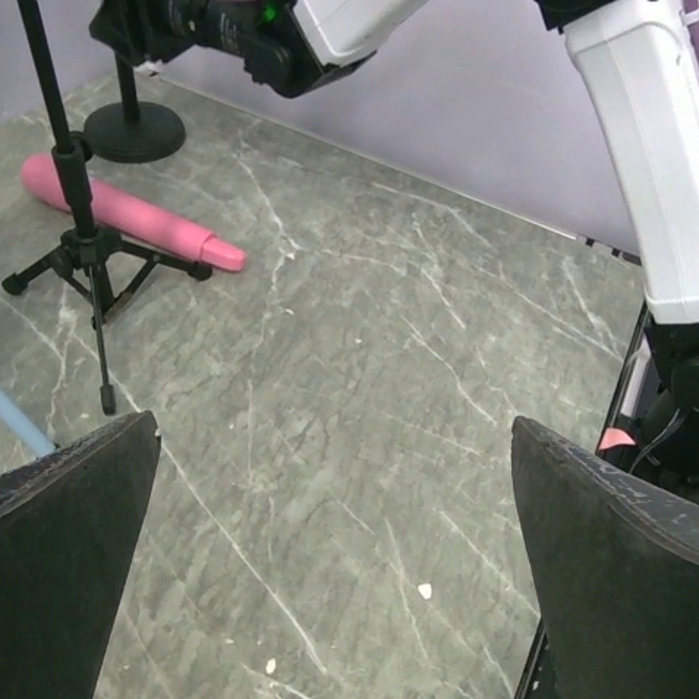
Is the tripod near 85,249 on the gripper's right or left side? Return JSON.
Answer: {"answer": "left"}
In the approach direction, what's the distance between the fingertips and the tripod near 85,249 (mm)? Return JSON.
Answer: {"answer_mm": 261}
